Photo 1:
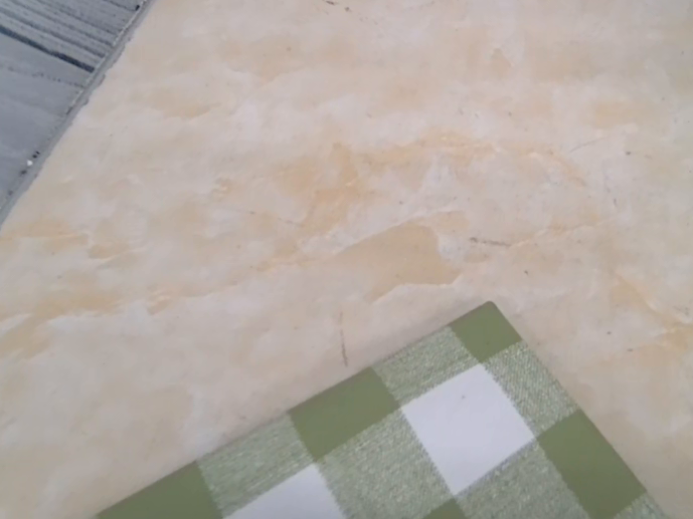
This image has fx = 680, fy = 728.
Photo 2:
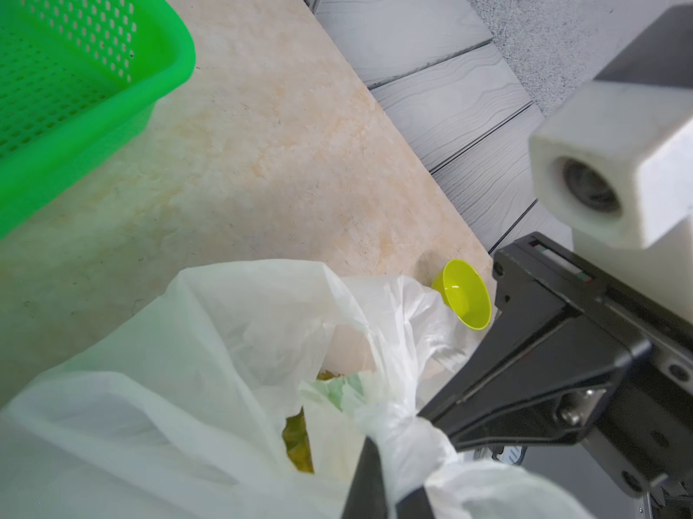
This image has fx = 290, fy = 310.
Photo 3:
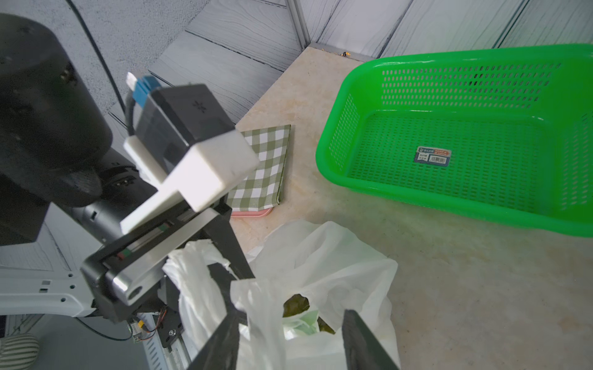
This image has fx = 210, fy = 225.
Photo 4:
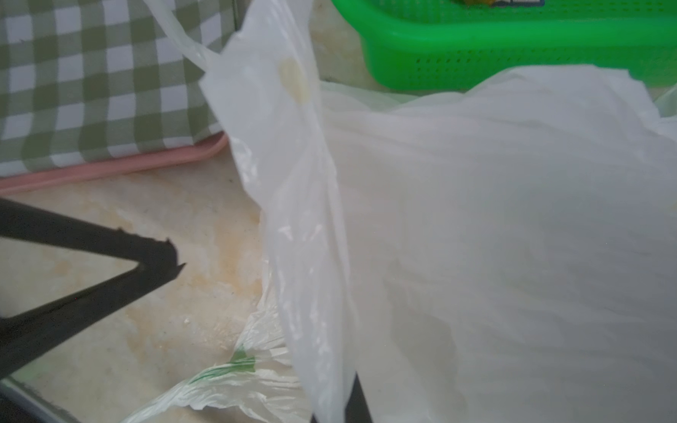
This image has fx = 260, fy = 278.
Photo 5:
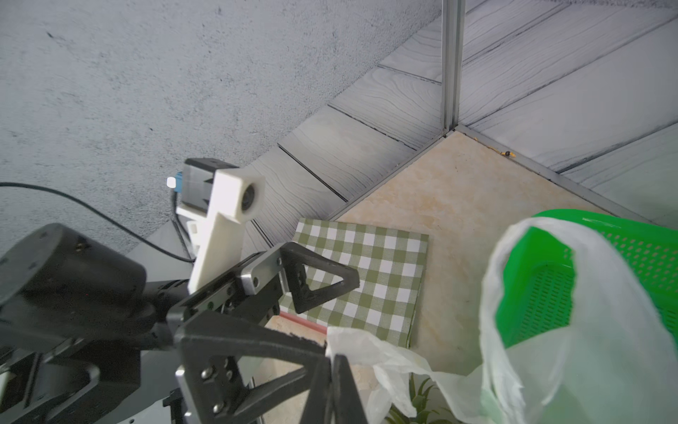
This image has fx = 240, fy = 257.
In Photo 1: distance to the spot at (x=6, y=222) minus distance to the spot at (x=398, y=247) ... 4.6 cm
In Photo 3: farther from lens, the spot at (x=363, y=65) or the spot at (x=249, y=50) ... The spot at (x=249, y=50)
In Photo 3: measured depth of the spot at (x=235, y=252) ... 14.6 cm
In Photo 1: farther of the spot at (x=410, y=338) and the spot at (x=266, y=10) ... The spot at (x=266, y=10)
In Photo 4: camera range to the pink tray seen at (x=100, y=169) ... 22.9 cm
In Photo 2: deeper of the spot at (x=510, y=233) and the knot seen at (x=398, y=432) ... The spot at (x=510, y=233)
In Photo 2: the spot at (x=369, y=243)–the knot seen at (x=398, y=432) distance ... 35.2 cm
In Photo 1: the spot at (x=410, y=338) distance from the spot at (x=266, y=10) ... 19.1 cm
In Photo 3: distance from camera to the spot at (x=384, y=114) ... 45.7 cm
